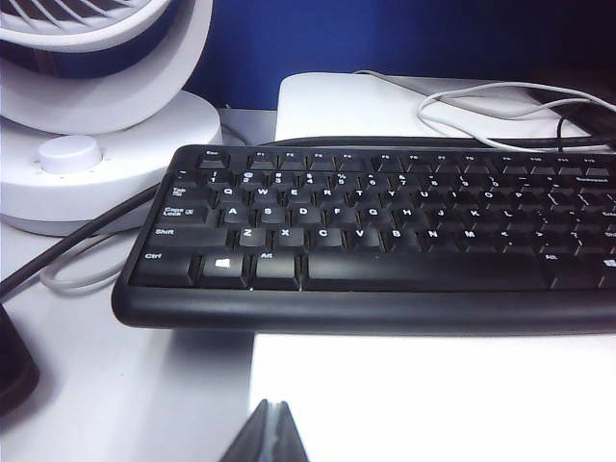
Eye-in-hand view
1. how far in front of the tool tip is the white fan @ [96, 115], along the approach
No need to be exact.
~268 mm.
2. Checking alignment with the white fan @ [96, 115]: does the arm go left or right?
Left.
